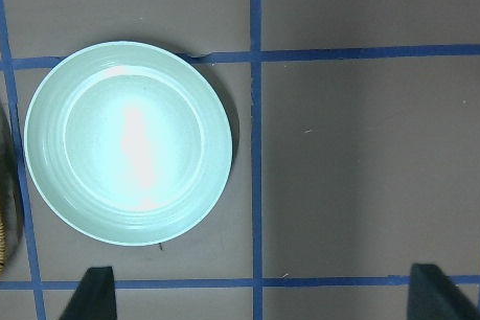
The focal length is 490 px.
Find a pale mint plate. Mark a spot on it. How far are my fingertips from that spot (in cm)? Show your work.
Where the fingertips would meet: pixel (261, 275), depth: about 15.9 cm
Pale mint plate: pixel (128, 136), depth: about 47.5 cm
Forward = object depth - fingertip depth = 47.5 - 15.9 = 31.6 cm
Right of the fingertips: about -10.7 cm
Down from the fingertips: about -5.8 cm
Distance = sqrt(forward^2 + right^2 + down^2) = sqrt(31.6^2 + (-10.7)^2 + (-5.8)^2) = 33.9 cm
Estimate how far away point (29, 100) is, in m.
0.474
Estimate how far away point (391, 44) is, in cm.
45.3
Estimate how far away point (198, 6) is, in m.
0.448
